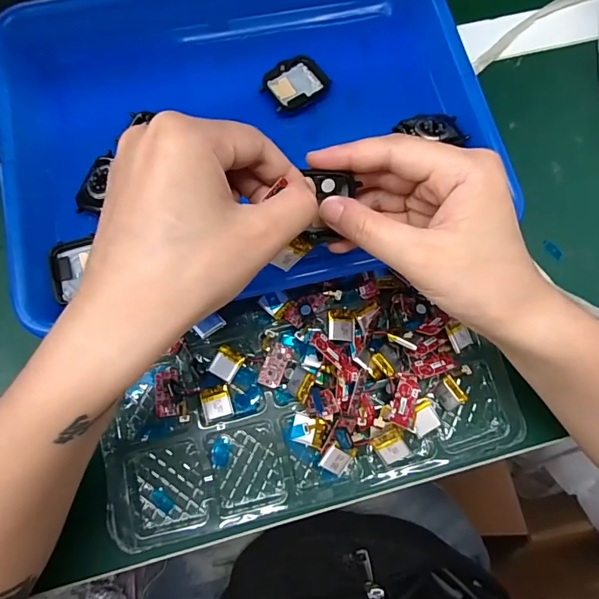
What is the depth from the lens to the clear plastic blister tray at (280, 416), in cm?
27.8
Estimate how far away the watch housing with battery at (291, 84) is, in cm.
31.8
